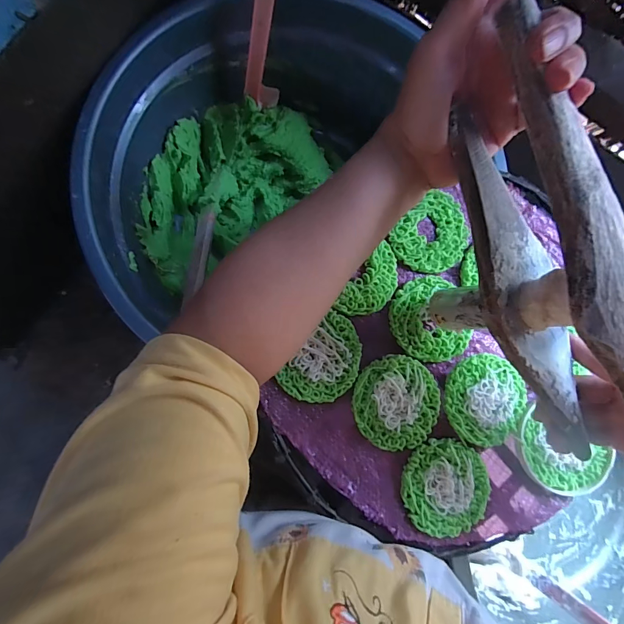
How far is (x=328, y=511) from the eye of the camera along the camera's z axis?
0.966ft

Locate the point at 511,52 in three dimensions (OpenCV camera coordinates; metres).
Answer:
(0.102, -0.133, 0.182)

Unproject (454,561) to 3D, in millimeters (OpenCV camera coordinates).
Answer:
(127, 222, 317)

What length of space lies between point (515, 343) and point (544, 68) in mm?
154

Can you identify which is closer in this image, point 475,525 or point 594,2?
point 475,525

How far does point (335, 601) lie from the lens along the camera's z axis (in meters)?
0.203

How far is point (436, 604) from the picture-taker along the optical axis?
0.850ft

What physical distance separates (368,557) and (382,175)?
254 mm

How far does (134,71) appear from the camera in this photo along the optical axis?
34.1 cm

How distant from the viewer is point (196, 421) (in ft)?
0.548

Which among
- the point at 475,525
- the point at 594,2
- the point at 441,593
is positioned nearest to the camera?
the point at 441,593

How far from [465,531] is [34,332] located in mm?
536

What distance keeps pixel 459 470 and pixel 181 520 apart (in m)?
0.255

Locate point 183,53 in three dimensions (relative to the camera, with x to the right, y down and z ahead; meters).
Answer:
(-0.133, -0.268, 0.370)

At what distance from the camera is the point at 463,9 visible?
184 millimetres

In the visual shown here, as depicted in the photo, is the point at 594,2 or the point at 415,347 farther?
the point at 594,2

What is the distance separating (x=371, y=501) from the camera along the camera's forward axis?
0.303 m

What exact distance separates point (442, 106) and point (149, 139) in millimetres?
326

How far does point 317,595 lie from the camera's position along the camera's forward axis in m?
0.196

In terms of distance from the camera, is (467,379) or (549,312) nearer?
(549,312)

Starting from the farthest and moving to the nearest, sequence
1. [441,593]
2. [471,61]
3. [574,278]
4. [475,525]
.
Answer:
[475,525]
[441,593]
[471,61]
[574,278]

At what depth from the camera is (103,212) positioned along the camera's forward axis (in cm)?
33.6

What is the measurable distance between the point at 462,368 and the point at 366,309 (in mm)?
105
